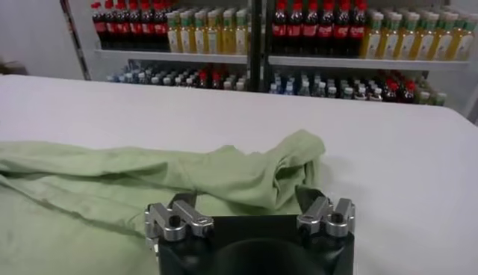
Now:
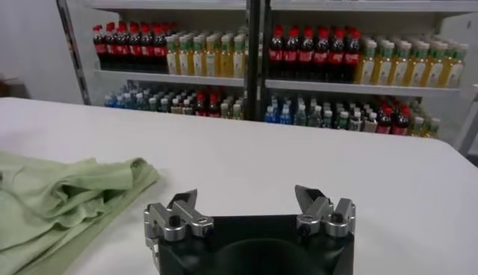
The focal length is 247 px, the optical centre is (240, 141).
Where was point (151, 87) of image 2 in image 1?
[153, 67]
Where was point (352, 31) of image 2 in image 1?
[358, 4]
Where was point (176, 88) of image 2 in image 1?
[178, 67]
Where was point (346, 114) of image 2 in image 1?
[351, 90]
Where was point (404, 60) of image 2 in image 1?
[411, 32]
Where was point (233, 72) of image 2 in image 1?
[235, 49]
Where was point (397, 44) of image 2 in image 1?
[405, 15]
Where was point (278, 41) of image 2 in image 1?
[281, 15]
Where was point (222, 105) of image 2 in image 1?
[225, 83]
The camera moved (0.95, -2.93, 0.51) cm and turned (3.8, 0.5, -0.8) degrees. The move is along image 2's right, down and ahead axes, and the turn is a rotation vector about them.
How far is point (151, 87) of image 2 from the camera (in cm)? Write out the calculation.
Match in image 1: (153, 67)
Lens distortion: small
With the camera's turn undone = (153, 67) rotated by (-3.8, -0.5, 0.8) degrees = (153, 83)
Shift in y = 83 - 87 = -4 px, too small to triangulate
Estimated depth: about 161.7 cm
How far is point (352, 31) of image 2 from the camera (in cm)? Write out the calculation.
Match in image 1: (358, 4)
Lens distortion: small
With the camera's turn undone = (358, 4) rotated by (-3.8, -0.5, 0.8) degrees = (353, 27)
Shift in y = 27 - 31 = -4 px, too small to triangulate
Estimated depth: about 116.6 cm
